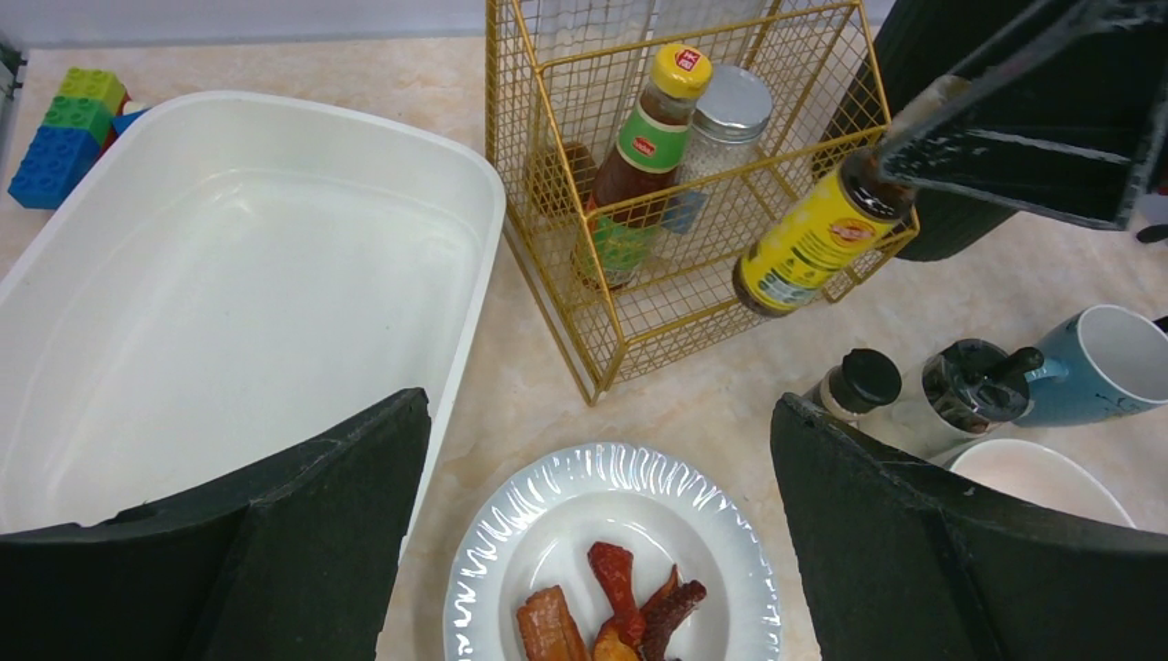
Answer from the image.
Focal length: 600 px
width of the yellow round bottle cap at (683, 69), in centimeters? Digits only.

3.1

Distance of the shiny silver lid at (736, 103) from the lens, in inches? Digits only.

14.5

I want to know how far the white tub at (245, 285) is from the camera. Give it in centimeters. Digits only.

45.8

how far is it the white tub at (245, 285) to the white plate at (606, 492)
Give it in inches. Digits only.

12.5

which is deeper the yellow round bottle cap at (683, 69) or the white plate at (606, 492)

white plate

